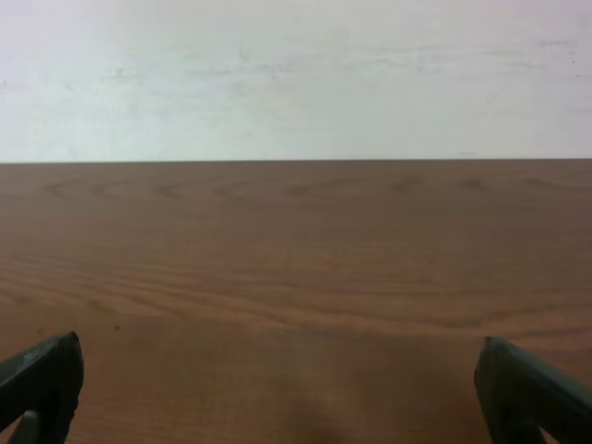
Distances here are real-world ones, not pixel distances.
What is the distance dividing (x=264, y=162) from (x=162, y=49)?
22.0cm

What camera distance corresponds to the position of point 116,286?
385 mm

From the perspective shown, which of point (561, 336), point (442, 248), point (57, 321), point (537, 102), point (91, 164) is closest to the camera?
point (561, 336)

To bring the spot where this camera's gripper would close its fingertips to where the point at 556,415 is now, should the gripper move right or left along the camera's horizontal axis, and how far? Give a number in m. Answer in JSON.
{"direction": "right", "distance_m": 0.050}

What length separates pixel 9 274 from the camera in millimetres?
413

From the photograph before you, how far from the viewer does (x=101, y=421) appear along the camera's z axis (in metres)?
0.263

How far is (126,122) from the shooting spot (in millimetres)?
637

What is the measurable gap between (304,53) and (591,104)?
0.371 meters

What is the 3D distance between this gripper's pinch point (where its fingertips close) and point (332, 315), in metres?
0.246

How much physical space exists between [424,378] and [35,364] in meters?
0.259

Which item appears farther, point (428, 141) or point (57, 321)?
point (428, 141)

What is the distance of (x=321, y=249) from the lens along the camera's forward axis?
415mm

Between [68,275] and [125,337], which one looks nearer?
[125,337]

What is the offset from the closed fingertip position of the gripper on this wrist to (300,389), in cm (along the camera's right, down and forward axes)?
(0.7, 8.1, 18.1)

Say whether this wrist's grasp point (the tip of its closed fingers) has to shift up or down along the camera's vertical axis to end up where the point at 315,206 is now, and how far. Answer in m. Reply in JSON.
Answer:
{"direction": "up", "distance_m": 0.053}

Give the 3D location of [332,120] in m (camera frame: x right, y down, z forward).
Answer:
(0.052, -0.146, 0.578)

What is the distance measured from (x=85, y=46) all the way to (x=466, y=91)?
21.73 inches

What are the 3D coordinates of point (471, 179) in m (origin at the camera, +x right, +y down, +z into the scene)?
(0.226, -0.055, 0.523)

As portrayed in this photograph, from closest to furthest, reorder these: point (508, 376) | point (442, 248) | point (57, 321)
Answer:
1. point (508, 376)
2. point (57, 321)
3. point (442, 248)

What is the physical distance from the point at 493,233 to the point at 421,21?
27.6 cm

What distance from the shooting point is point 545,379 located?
0.075 metres

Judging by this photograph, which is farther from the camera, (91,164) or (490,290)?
(91,164)

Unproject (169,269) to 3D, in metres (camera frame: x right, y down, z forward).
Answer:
(-0.129, 0.048, 0.403)

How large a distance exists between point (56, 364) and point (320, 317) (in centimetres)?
26.6

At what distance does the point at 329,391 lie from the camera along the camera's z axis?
27.4 centimetres

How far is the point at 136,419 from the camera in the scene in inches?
10.33

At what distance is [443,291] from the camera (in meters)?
0.351
